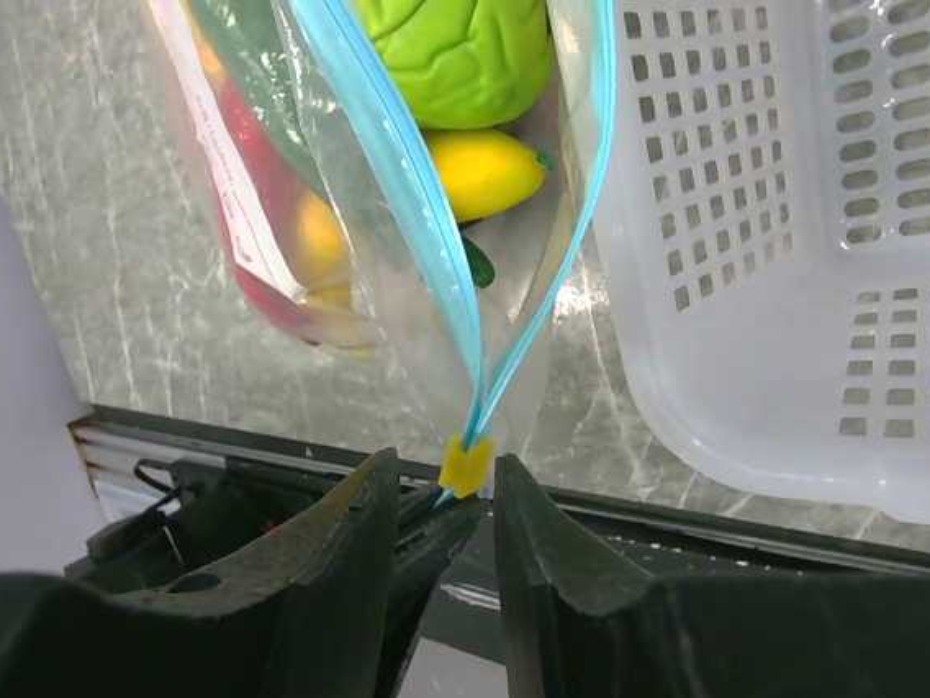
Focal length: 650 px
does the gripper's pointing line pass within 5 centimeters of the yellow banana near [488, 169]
yep
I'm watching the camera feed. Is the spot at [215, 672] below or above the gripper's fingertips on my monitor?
below
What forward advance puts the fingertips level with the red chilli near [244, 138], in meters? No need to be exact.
0.09 meters
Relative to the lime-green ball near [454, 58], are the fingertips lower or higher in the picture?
lower
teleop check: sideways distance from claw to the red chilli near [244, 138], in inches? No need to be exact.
left 2 inches
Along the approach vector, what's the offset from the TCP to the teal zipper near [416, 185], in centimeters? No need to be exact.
4 centimeters
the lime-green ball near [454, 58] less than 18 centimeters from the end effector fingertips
yep
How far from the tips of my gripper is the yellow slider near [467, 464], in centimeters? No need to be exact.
1 centimeter
